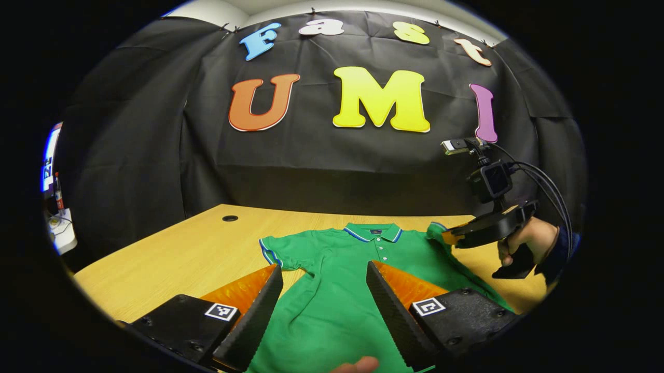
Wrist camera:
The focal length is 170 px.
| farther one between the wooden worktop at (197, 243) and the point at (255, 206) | the point at (255, 206) |
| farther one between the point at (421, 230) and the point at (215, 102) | the point at (215, 102) |
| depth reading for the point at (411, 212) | 21.3in |
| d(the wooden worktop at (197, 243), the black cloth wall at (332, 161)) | 19.2in |
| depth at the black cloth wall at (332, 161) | 20.8in |
